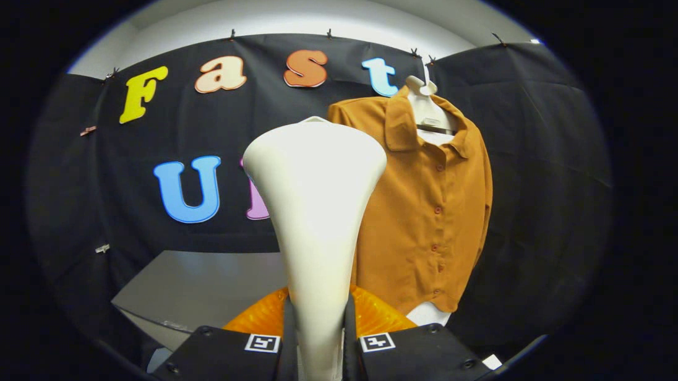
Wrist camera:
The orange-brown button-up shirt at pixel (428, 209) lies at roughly 15.3 inches from the camera.
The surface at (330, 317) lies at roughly 3.7 inches from the camera.
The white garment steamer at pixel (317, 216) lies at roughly 3.9 inches from the camera.
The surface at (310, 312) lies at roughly 3.7 inches from the camera.
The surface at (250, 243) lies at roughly 32.7 inches from the camera.
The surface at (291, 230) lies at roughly 3.9 inches from the camera.
